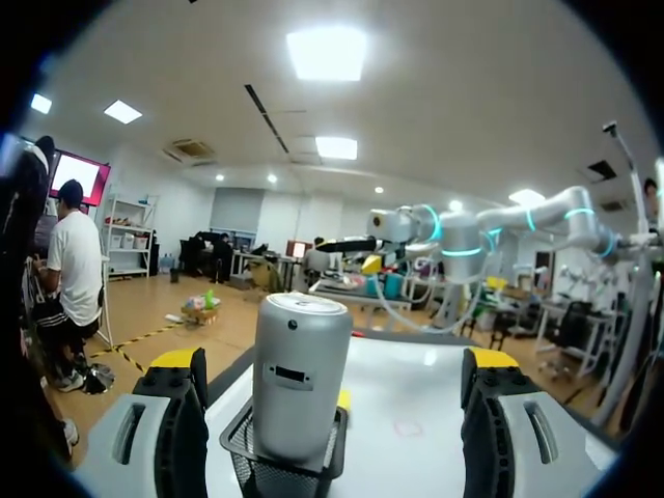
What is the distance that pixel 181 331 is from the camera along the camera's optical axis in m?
1.77

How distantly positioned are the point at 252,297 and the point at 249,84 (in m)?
3.40

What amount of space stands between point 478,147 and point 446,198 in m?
2.12

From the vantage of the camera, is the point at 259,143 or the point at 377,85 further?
the point at 259,143

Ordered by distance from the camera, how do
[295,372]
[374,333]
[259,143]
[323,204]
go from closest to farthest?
1. [295,372]
2. [374,333]
3. [259,143]
4. [323,204]

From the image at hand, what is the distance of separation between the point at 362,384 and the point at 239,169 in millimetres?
4733

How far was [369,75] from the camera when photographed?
1.49 meters

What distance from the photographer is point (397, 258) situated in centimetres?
47.0

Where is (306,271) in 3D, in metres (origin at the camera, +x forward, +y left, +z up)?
(4.149, 0.586, -0.276)

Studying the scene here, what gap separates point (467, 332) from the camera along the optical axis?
272.6cm

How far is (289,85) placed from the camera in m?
1.70

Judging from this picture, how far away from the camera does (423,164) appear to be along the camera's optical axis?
3.14 metres

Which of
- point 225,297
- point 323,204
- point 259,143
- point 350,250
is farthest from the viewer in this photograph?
point 323,204

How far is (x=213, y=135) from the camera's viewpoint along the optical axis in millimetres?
2681

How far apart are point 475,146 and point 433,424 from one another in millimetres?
3083

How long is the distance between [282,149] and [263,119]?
938 millimetres

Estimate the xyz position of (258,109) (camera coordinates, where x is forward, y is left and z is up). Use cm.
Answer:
(211.8, 95.9, 180.0)

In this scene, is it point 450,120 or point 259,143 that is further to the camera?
point 259,143

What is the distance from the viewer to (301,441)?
85 mm

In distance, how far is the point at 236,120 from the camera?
2349mm

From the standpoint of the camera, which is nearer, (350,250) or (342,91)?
(350,250)

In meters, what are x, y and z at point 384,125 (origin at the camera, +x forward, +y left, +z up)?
(2.313, -0.577, 1.622)

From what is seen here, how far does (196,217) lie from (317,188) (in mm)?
3284
